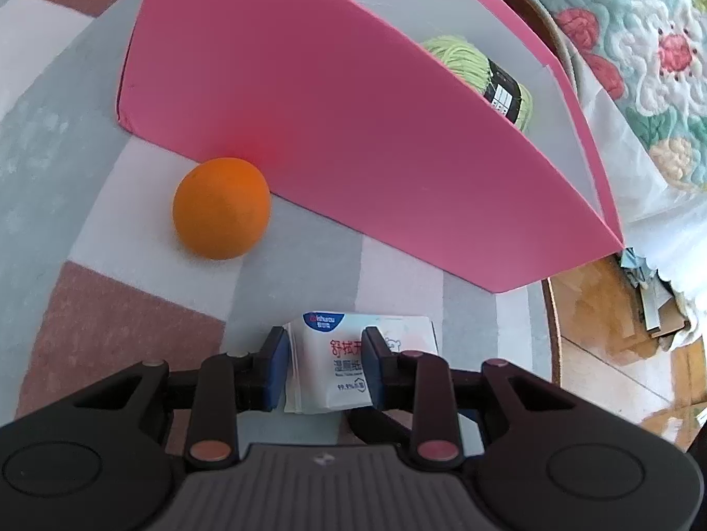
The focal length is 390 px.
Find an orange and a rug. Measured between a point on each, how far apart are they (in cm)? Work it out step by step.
Orange: at (221, 208), depth ≈ 14.0 cm
Rug: at (7, 134), depth ≈ 12.6 cm
Offset in the image plane ≈ 11.0 cm
Depth offset = 14.0 - 12.6 = 1.4 cm
Distance = √(offset in the image plane² + depth offset²) = √(11.0² + 1.4²) = 11.1 cm
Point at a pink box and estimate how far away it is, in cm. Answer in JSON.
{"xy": [317, 109], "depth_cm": 14.1}
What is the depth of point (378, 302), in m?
0.21
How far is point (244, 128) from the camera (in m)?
0.15
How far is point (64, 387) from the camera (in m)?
0.11
